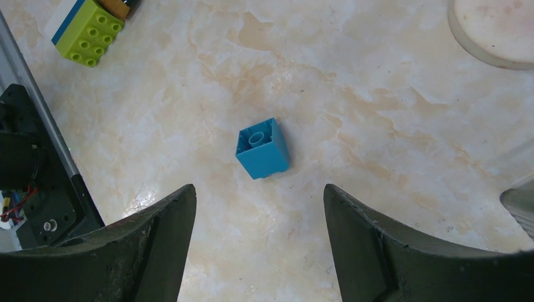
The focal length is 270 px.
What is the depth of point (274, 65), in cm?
22.7
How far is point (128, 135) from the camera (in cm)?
27.9
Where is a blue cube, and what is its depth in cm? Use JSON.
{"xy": [262, 154], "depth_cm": 19.8}
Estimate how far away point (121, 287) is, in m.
0.071
